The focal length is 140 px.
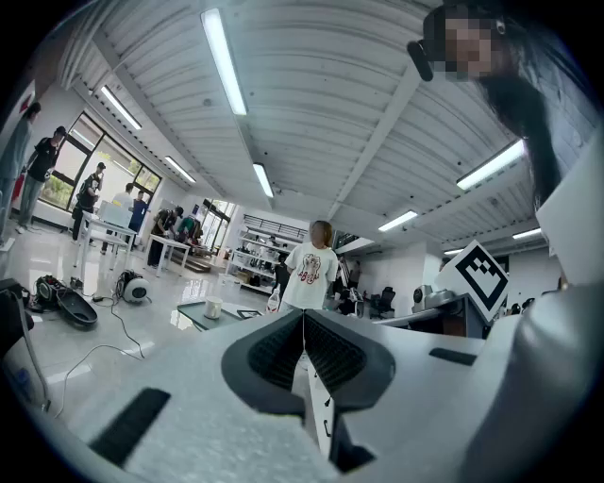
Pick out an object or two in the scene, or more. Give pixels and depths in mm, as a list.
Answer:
- small cup (214, 308): 580 mm

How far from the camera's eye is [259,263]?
392.5 cm

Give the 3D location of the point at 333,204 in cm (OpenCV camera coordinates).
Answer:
(79.6, -95.1, 359.6)

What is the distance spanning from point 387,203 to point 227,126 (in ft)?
11.370

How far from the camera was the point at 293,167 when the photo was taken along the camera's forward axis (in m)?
2.628

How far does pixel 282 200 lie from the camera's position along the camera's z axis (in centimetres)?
419.6

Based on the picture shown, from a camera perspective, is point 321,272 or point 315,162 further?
point 315,162

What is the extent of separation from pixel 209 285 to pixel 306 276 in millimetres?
2882

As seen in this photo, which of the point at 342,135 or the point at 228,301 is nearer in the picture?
the point at 342,135

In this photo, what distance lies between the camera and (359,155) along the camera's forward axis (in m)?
1.913

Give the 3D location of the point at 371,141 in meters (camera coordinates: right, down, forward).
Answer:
(0.896, -1.311, 1.542)

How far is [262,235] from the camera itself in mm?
4321

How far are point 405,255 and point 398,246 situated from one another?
0.453 m

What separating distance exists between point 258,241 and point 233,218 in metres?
2.097

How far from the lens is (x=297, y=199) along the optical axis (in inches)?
153.85

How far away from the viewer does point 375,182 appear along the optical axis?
238.2cm

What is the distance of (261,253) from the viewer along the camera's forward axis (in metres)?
3.917

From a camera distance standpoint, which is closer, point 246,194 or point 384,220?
point 384,220
